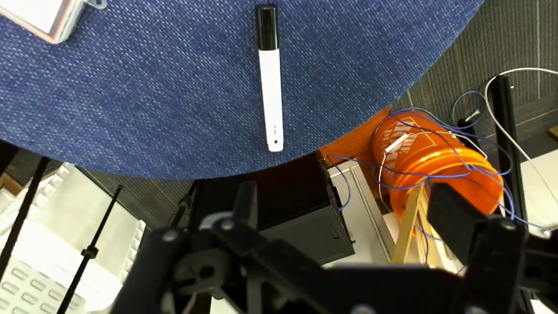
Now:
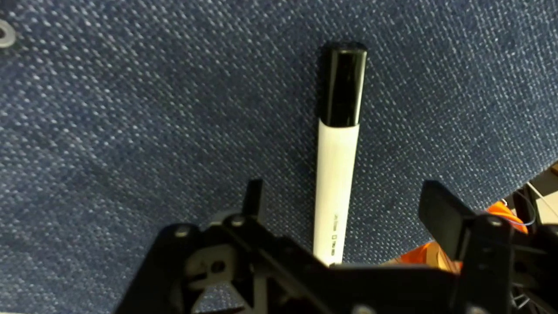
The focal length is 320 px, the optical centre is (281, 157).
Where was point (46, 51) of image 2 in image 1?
[118, 11]
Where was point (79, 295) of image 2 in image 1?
[132, 158]
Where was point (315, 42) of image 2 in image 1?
[252, 4]
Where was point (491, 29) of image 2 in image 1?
out of view
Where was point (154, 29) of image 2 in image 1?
out of view
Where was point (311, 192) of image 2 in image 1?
[262, 95]
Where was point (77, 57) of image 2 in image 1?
[133, 14]
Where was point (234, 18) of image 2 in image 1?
out of view
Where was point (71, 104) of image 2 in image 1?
[129, 39]
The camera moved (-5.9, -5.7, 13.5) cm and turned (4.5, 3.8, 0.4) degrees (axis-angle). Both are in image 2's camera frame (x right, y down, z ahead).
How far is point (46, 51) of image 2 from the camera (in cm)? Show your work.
Same point in image 1: (118, 11)
Lens distortion: small
Without the rotation = (118, 11) rotated by (-4.5, -3.8, -0.4) degrees = (95, 37)
Disparity in x = 95 - 46 = 49 px
Pixels from centre = 95 - 281 = -186 px
Depth = (focal length · move right - pixels from centre · move ahead) / disparity = (320 · (-5.9) - (-186) · 13.5) / 49 = (-1888 - (-2511)) / 49 = 623 / 49 = 12.7 cm
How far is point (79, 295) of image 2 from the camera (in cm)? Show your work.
Same point in image 1: (132, 158)
Lens distortion: small
Without the rotation = (132, 158) rotated by (-4.5, -3.8, -0.4) degrees = (105, 185)
Disparity in y = 185 - 295 = -110 px
Pixels from centre = 185 - 157 = 28 px
Depth = (focal length · move down - pixels from centre · move ahead) / disparity = (320 · (-5.7) - 28 · 13.5) / (-110) = (-1824 - 378) / (-110) = -2202 / (-110) = 20.0 cm
